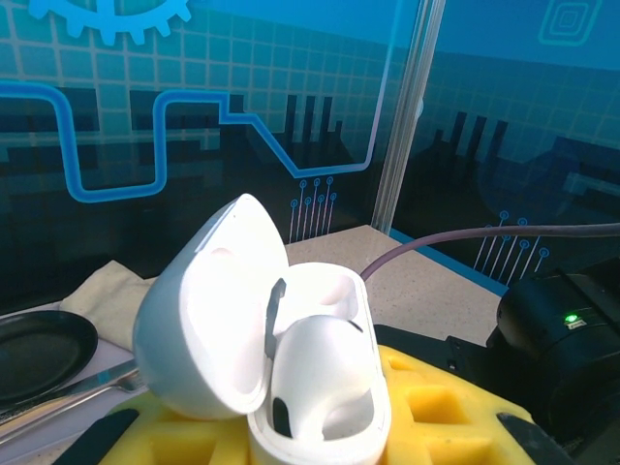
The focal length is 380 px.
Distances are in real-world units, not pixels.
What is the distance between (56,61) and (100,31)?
0.062 meters

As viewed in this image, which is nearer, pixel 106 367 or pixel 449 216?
pixel 106 367

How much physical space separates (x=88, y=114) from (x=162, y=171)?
123 mm

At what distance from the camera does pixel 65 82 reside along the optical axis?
1.468 feet

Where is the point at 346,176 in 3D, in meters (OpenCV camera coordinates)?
(0.080, -0.122, 0.836)

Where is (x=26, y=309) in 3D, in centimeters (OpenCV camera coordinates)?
(-38.8, 10.6, 51.1)

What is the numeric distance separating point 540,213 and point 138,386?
0.706 metres

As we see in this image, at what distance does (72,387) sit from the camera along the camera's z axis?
0.397m

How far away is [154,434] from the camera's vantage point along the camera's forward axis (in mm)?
63

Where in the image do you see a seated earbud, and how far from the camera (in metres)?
(325, 373), 0.064 metres

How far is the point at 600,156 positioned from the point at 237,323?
74.0 cm

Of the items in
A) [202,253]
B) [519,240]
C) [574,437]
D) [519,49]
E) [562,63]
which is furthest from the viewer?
[519,240]

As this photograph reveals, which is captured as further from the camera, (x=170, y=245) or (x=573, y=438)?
(x=170, y=245)

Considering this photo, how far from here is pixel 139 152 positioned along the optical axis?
0.534 meters

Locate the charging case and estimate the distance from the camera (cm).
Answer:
[376,412], 6.3 cm

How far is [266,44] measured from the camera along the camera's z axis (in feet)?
1.949

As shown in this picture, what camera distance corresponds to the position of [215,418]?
0.198 ft

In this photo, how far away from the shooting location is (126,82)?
0.489m

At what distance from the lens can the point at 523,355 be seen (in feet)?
0.594
